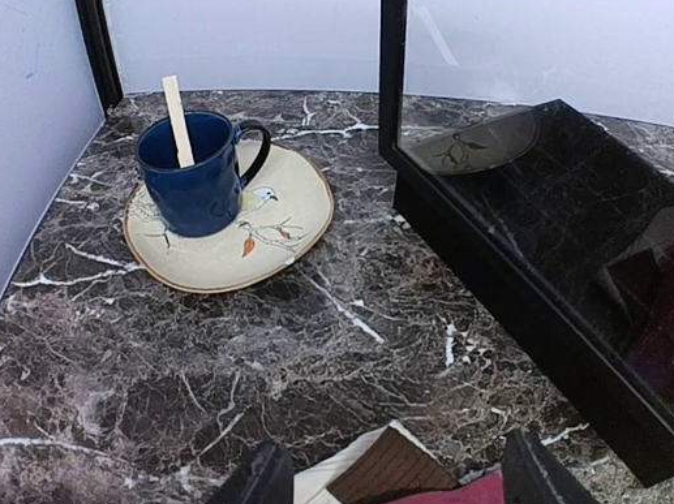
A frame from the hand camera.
Input: Tell me: right or left, which direction moves the gripper toward the dark blue cup?
Output: left
Input: Can you tell me whether the beige saucer at x=284, y=216 is more than 27 inches from the gripper's fingertips in a straight line?
Output: nope
Input: Will moving the gripper forward by 6.5 inches overshoot the dark blue cup at the fingertips?
Output: nope
